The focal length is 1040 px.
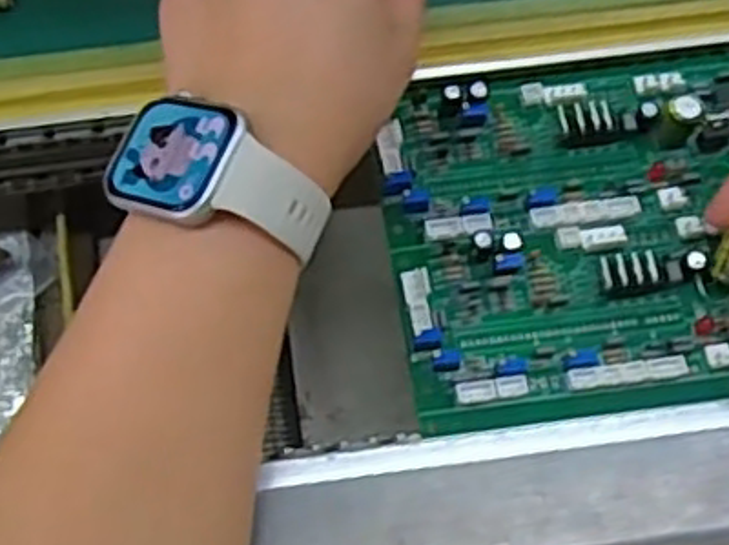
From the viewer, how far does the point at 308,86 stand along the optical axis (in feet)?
0.98

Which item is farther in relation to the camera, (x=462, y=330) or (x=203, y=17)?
(x=462, y=330)

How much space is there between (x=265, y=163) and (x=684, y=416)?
167 millimetres

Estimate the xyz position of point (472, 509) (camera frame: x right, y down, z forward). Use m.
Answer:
(0.034, 0.074, 0.337)

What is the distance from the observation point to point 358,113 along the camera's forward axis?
12.26 inches

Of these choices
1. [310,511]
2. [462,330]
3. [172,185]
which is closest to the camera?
[172,185]

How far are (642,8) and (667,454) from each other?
0.17 m

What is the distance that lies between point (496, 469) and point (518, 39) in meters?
0.16

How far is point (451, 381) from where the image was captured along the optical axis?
0.36 m

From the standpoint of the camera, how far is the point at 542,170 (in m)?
0.39

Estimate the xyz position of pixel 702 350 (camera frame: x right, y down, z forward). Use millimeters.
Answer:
(116, 26, 368)

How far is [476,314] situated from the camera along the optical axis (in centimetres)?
37.1

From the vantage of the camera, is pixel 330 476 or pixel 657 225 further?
pixel 657 225

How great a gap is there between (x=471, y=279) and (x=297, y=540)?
10.9 cm

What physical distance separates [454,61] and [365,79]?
93mm

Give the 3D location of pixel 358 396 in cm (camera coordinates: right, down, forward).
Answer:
(-0.3, 5.5, 46.9)

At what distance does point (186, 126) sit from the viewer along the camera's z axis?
0.960ft

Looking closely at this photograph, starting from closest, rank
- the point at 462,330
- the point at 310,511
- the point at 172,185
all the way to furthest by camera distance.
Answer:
the point at 172,185 < the point at 310,511 < the point at 462,330

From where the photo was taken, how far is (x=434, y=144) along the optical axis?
0.39 meters

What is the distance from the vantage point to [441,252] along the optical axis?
0.38 metres

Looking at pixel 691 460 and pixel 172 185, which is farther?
pixel 691 460

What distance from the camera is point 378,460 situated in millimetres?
346

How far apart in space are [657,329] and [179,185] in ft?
0.59
